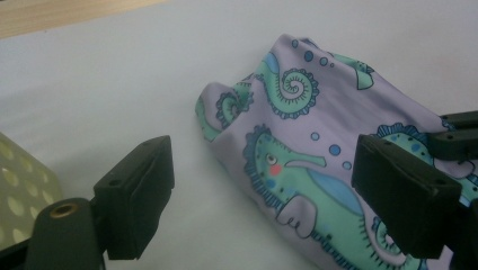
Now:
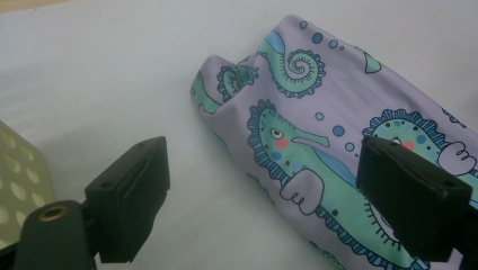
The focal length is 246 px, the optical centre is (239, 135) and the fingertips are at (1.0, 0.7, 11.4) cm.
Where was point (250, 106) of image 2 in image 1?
[247, 133]
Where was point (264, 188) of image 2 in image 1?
[263, 212]
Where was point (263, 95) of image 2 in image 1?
[258, 120]
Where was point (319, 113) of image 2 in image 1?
[315, 132]
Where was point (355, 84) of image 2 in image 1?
[349, 102]
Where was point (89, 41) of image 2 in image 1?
[97, 61]
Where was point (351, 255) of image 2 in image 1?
out of view
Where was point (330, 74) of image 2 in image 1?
[324, 92]
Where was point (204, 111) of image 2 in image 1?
[205, 138]
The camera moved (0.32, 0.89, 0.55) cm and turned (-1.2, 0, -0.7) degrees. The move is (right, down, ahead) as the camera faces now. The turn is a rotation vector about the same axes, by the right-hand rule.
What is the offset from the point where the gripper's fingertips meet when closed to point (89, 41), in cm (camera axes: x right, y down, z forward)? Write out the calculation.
In image 1: (97, 61)
Lens distortion: small
With the camera's turn undone = (97, 61) rotated by (1.2, 0, 0.7) degrees = (97, 54)
Disparity in y = 54 - 41 = 13 px
Pixels from centre = 54 - 135 = -81 px
Depth = (focal length * move down - pixels from centre * move ahead) / disparity = (246 * 0.89 - (-81) * 0.55) / 13 = (218.94 - (-44.55)) / 13 = 263.49 / 13 = 20.3 cm
Right of the camera: about -12.5 cm
Down from the camera: about -7.9 cm
From the fingertips = (right, down, depth) - fingertips = (-12.5, -7.9, 20.3) - (1.0, 0.7, 11.4) = (-13.5, -8.6, 8.9) cm
Between the fingers? no
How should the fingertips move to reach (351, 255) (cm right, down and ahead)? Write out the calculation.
In image 1: out of view, so can't triangulate
Depth by eye: about 13.2 cm
Right of the camera: about 6.1 cm
Down from the camera: about 6.6 cm
From the fingertips = (right, down, depth) - fingertips = (6.1, 6.6, 13.2) - (1.0, 0.7, 11.4) = (5.1, 5.9, 1.8) cm
Between the fingers? no
